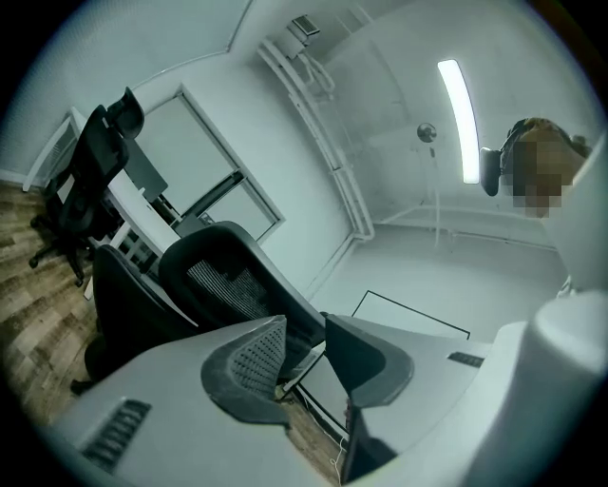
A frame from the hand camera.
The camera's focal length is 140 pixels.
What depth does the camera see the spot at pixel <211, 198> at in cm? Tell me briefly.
Maybe 142 cm.
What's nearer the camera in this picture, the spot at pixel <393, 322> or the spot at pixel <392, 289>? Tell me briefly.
Should be the spot at pixel <393, 322>.
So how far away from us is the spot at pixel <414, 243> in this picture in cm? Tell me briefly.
It's roughly 205 cm from the lens.
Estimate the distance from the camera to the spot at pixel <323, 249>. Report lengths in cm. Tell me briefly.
I'd estimate 224 cm.
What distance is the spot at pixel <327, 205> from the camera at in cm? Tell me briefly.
217 cm.
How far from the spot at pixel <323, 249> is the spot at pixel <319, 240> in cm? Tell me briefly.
That's roughly 18 cm.
